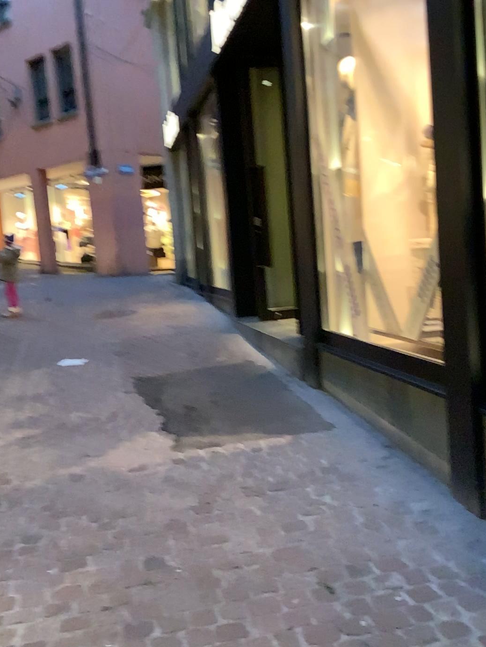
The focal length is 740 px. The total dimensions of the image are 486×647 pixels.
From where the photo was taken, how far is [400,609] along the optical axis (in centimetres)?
233

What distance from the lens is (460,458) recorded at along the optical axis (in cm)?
291

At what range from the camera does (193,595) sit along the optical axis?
253cm

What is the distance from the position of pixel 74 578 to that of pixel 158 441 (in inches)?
62.7

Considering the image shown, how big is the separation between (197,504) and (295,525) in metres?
0.52

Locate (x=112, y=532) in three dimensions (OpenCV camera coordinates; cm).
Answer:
(-55, 88, 309)

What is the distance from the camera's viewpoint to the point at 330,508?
317 cm

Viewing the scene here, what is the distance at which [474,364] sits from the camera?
2825 mm

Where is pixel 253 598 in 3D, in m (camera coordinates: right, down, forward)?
(0.03, 0.92, 2.47)

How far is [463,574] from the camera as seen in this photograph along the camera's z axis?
2521 mm

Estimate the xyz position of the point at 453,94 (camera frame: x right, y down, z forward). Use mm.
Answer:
(784, -857, 2799)

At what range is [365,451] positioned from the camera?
12.8ft

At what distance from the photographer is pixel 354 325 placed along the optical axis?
15.2 ft

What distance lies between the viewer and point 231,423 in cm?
445
